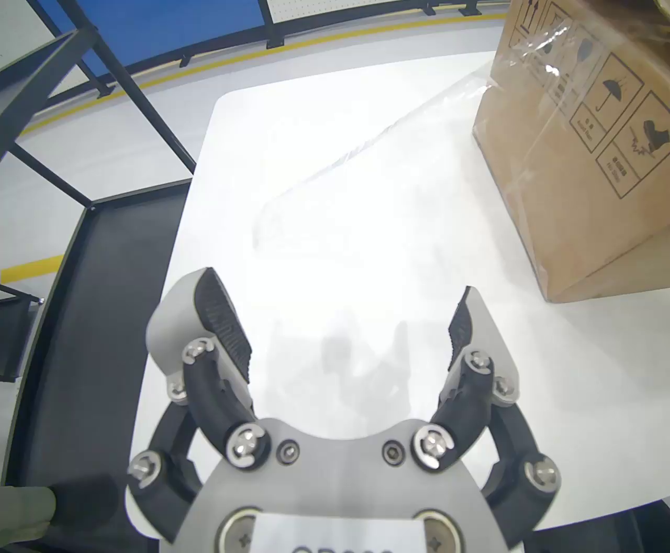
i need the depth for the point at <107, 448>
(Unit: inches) About 15.1 inches.
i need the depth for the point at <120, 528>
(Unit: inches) About 12.8 inches.
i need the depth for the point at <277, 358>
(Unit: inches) About 8.9 inches.
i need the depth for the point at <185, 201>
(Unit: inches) About 24.9 inches.
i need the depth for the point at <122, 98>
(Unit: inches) About 71.0 inches.
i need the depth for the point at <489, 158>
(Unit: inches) About 11.1 inches.
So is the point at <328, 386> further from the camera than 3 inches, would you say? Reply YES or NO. YES.
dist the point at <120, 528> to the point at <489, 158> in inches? About 28.1 inches.
